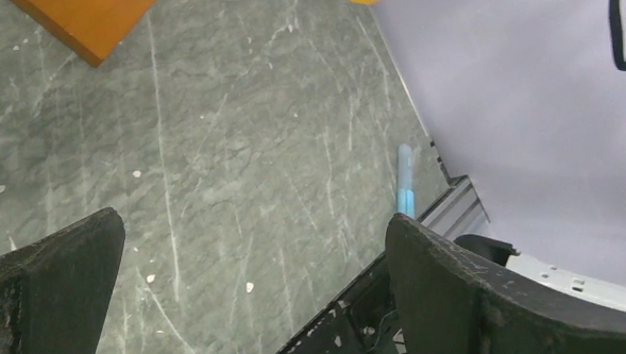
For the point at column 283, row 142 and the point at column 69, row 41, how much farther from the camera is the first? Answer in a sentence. In this image, the point at column 283, row 142 is behind the point at column 69, row 41 by roughly 15.8 centimetres.
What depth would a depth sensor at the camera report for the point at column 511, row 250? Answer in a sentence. The distance between the lens and the point at column 511, row 250 is 51.5 centimetres.
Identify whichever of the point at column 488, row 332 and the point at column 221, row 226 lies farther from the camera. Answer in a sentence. Of the point at column 488, row 332 and the point at column 221, row 226, the camera is farther from the point at column 221, row 226.
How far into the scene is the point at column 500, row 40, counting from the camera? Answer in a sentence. Seen from the camera, the point at column 500, row 40 lies at a depth of 68.9 centimetres.
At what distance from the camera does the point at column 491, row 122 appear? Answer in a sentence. Along the camera's viewing axis, the point at column 491, row 122 is 74.3 centimetres out.
